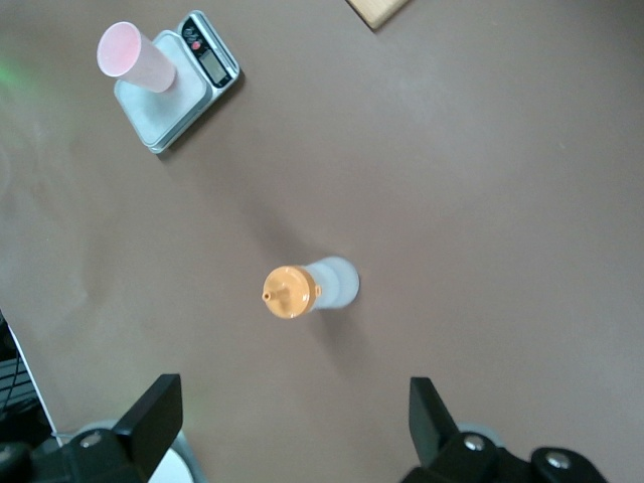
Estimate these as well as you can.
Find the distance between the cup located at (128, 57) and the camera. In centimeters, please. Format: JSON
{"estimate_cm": 53.1}
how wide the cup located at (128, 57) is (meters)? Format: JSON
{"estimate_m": 0.068}
